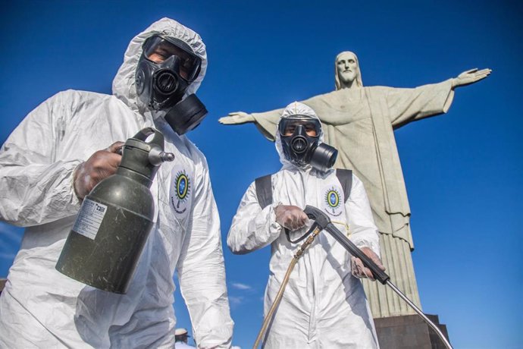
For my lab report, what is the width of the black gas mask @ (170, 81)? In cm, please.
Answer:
17.7 cm
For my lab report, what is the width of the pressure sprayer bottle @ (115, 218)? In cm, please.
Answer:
13.9 cm
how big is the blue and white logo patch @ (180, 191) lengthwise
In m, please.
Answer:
0.123 m
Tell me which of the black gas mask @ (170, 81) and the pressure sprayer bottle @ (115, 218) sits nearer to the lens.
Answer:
the pressure sprayer bottle
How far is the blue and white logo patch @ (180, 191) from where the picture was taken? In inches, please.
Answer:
58.4 in
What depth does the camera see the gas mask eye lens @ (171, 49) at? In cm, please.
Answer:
161.7 cm
